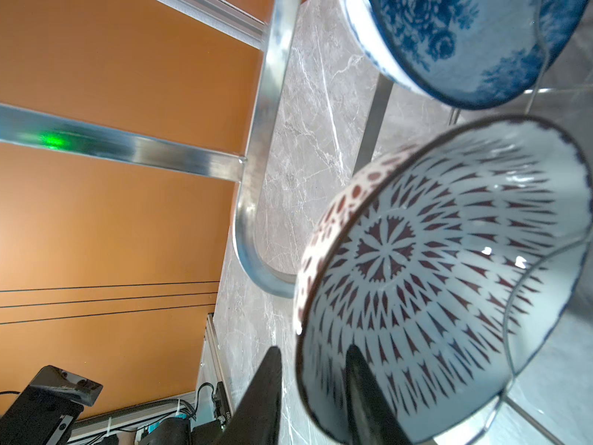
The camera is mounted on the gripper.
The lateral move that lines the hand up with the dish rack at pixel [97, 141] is 8 cm to the left.
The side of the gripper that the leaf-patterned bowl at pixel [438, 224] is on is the right.
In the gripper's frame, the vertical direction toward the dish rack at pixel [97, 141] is up.
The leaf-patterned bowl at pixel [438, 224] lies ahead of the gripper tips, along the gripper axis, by 4 cm.
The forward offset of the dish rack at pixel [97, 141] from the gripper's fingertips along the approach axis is 4 cm.
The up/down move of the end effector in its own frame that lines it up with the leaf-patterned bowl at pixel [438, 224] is 3 cm up.
